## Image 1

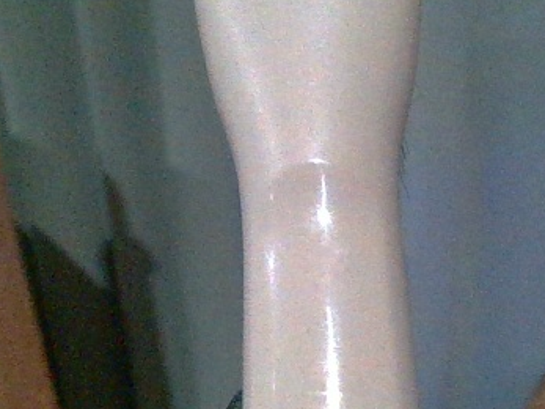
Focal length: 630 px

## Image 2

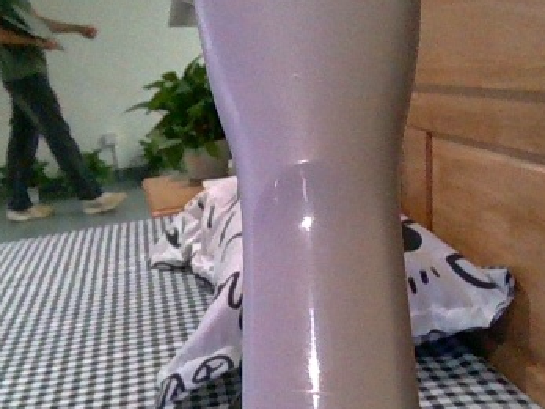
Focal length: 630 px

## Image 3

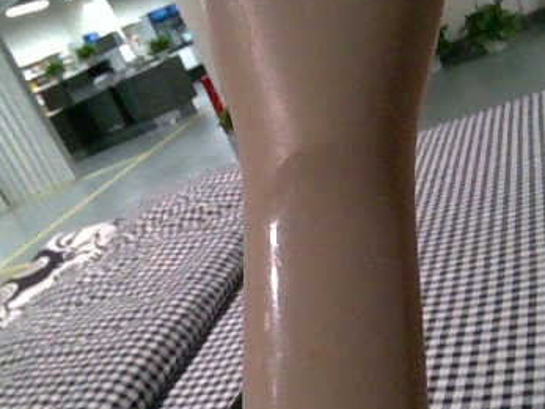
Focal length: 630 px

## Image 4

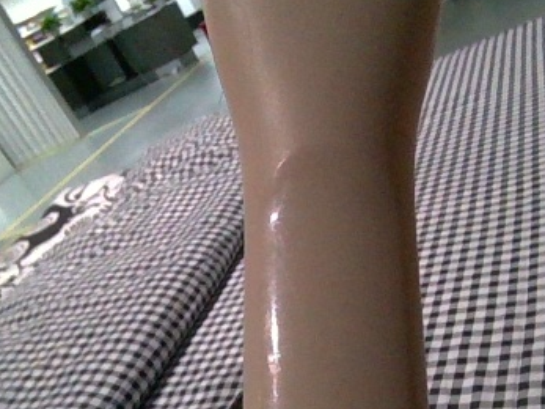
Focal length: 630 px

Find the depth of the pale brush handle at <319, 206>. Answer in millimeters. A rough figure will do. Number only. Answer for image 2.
90
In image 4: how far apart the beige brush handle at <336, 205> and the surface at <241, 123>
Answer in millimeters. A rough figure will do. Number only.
21
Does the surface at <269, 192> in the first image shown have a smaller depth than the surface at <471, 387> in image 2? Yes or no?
Yes
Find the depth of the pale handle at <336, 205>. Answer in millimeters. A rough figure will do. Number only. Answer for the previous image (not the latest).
76
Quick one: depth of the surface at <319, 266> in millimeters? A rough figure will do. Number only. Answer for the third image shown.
73
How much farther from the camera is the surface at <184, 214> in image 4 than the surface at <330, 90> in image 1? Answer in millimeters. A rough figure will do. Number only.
1086
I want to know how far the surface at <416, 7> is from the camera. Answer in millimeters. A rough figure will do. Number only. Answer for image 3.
86
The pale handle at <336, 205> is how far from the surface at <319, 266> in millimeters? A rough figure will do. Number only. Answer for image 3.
8
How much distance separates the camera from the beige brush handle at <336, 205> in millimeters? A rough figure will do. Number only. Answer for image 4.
78
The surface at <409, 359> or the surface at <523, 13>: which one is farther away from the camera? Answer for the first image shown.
surface at <523, 13>
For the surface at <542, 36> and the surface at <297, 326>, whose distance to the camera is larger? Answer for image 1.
surface at <542, 36>
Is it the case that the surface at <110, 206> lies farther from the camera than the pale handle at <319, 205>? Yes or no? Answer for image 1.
Yes
